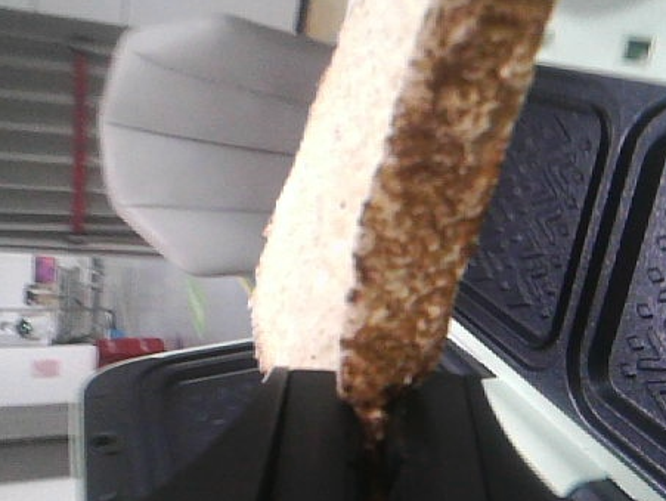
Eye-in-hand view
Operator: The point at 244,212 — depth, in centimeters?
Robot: Roughly 143.5 centimeters from the viewpoint.
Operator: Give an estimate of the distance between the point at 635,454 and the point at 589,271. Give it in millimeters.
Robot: Close to 74 millimeters.
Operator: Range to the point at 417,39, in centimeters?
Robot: Estimated at 8.7 centimeters.
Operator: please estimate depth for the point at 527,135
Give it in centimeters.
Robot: 33.8 centimeters, roughly.
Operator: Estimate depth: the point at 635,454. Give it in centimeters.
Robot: It's 26.1 centimeters away.
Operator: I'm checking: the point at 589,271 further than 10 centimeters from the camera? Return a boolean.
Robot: True
